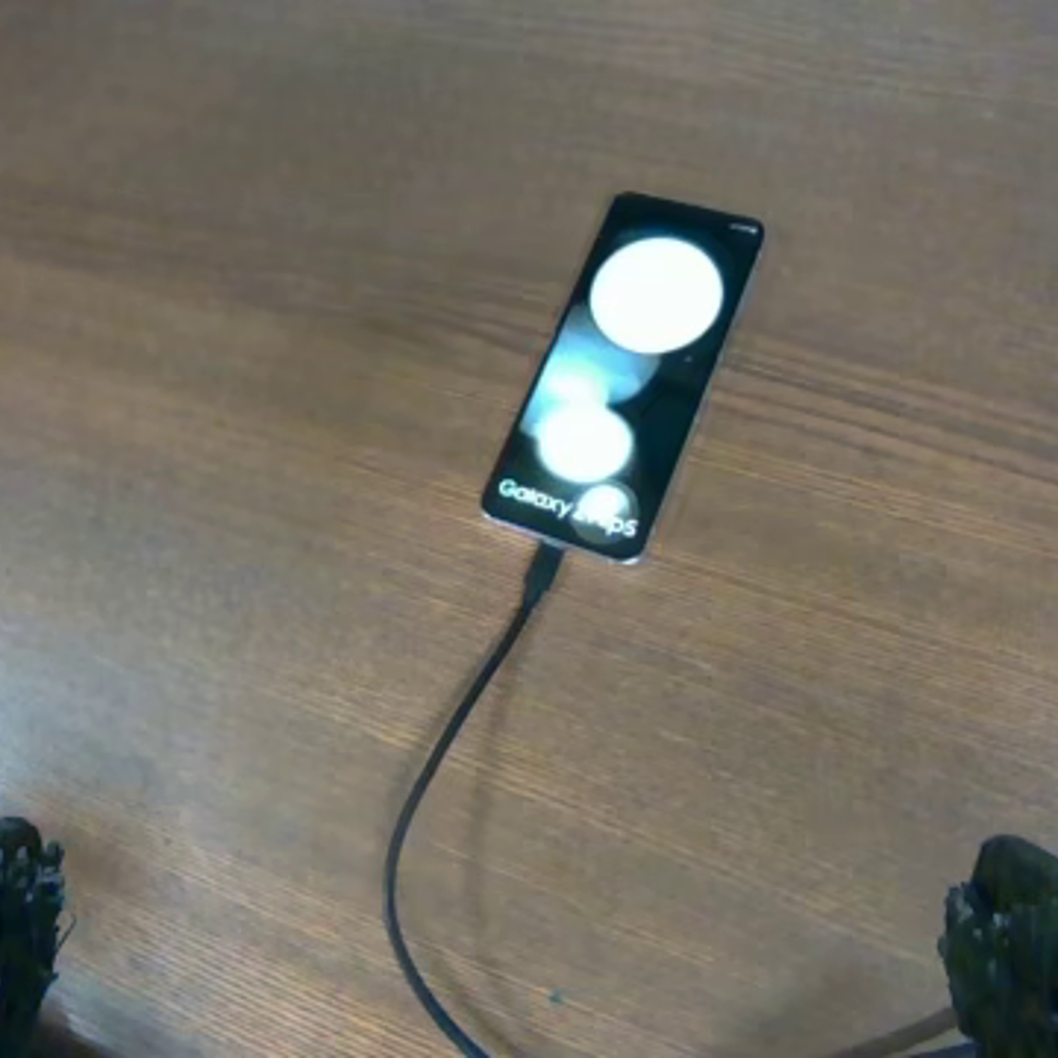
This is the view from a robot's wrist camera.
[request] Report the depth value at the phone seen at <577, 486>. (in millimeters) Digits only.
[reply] 395
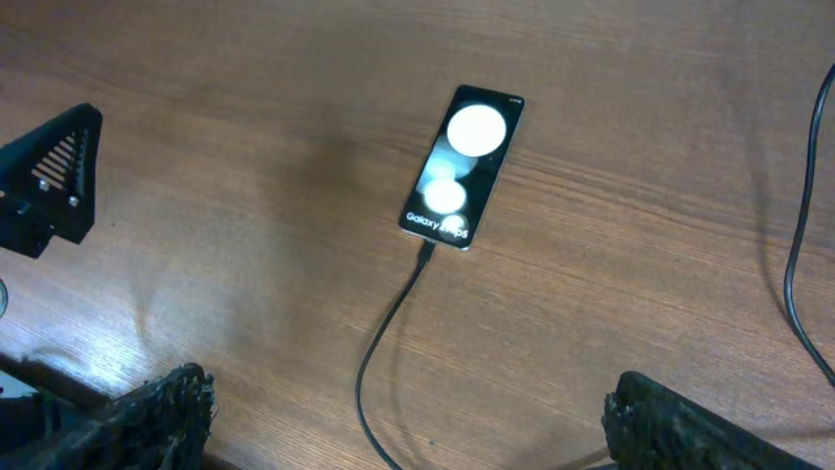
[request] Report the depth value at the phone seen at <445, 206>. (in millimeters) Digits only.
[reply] 397
